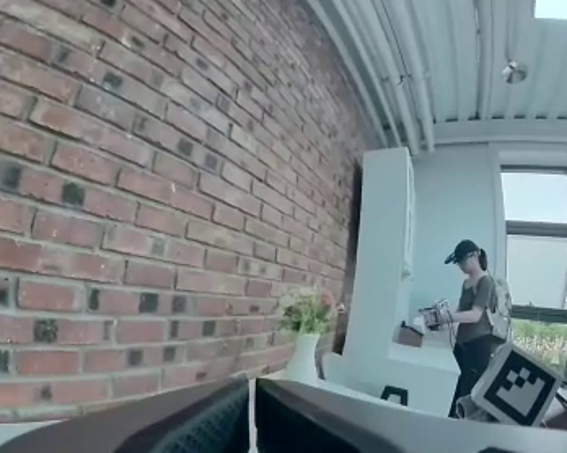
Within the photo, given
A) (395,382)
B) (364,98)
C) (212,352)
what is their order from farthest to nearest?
(364,98) > (395,382) > (212,352)

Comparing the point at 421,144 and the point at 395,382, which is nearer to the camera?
the point at 395,382

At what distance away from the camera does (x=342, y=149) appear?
1420 millimetres

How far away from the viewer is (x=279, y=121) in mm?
883

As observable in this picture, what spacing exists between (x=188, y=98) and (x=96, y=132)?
24.9cm

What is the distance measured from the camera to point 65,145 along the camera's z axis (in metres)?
0.328

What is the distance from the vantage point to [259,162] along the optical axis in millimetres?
780

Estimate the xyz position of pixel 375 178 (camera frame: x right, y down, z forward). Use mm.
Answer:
(557, -296, 1480)

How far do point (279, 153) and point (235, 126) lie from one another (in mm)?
225

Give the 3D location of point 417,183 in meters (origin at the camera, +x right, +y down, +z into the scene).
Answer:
(1.416, -0.475, 2.503)

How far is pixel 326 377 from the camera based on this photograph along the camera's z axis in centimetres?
92.7

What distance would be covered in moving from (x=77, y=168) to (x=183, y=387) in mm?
544

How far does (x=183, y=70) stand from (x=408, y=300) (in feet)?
7.474

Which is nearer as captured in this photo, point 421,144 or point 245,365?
point 245,365

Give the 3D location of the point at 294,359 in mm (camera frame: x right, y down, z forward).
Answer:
(33, 333, 567)

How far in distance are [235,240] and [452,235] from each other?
2.369 m

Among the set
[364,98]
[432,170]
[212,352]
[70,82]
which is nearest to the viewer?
[70,82]

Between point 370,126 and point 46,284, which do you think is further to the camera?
point 370,126

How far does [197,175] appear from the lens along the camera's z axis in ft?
1.882

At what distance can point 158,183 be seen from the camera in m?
0.485

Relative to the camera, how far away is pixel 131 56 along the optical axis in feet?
1.389

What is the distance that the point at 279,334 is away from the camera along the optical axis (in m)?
0.865

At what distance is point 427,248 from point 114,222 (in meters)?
2.578
